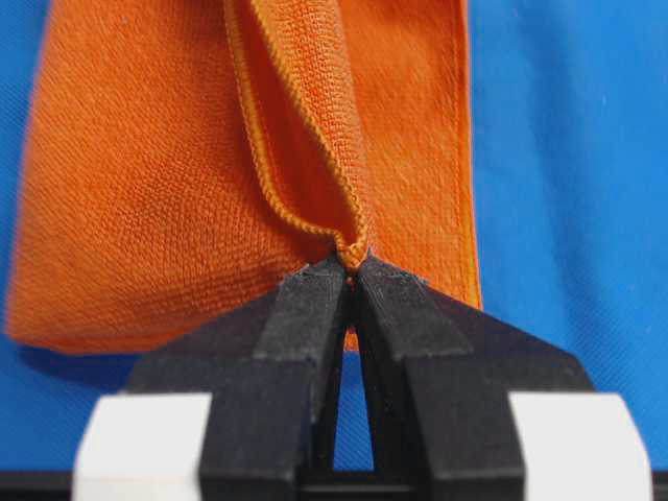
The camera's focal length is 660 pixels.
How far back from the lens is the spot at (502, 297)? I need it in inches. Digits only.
8.4

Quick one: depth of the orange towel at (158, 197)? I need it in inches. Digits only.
7.1

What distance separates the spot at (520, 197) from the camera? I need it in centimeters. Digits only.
22.4

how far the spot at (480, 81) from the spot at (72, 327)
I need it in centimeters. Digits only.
15.9

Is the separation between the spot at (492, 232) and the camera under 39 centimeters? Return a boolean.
true

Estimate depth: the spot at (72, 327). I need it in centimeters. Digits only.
18.4

